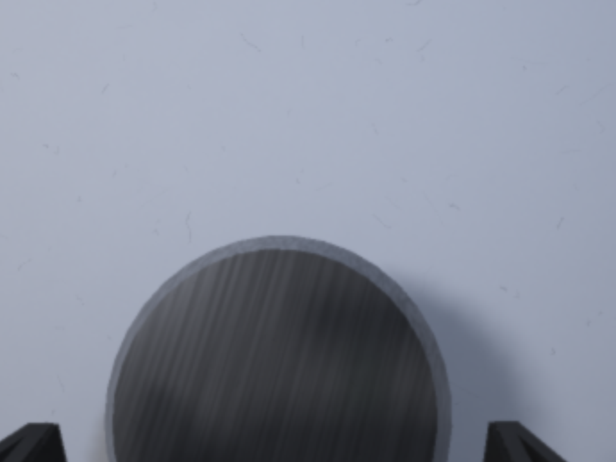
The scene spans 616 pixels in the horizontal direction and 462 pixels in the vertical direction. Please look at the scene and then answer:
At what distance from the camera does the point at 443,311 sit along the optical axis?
0.15 metres

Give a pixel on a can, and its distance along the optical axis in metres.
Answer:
(277, 420), 0.120 metres

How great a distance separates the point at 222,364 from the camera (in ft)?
0.41

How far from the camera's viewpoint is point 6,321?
6.65 inches

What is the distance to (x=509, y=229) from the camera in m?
0.15

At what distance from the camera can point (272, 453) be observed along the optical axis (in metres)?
0.12

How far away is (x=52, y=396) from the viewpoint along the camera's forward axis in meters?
0.16

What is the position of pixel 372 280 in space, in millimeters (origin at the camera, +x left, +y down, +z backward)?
(-16, 12, -122)

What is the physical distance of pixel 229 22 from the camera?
177 mm

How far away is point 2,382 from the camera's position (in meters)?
0.17
